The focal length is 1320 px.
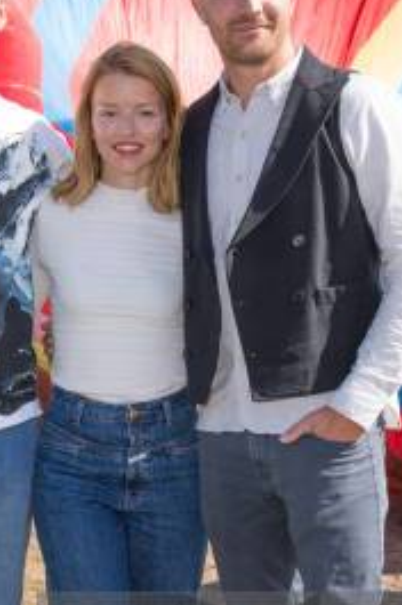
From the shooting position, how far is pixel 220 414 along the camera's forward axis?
2992mm

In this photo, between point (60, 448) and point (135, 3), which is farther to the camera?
point (135, 3)

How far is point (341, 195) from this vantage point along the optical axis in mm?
2842

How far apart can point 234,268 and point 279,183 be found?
21cm

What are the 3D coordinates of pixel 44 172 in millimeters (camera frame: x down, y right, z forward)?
(-304, -368, 3127)

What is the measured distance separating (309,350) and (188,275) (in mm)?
334

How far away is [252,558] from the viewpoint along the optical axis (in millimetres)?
3011

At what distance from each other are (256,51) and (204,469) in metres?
0.94

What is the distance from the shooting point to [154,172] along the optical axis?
10.1 ft

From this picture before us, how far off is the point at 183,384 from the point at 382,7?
6.44 meters

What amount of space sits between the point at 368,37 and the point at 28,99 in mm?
2459

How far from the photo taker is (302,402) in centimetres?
289

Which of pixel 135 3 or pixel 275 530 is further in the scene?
pixel 135 3

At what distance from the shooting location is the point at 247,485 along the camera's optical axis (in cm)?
296

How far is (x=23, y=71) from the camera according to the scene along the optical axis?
310 inches

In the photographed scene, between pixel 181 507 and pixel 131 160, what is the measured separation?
2.66 ft

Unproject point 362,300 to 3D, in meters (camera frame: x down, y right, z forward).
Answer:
(0.00, 0.35, 2.88)

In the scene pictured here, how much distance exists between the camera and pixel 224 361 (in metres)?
2.99

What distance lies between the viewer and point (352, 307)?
287cm

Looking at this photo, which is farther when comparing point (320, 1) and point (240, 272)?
point (320, 1)

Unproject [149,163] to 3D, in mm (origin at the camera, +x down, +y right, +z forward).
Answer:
(-320, -119, 3088)
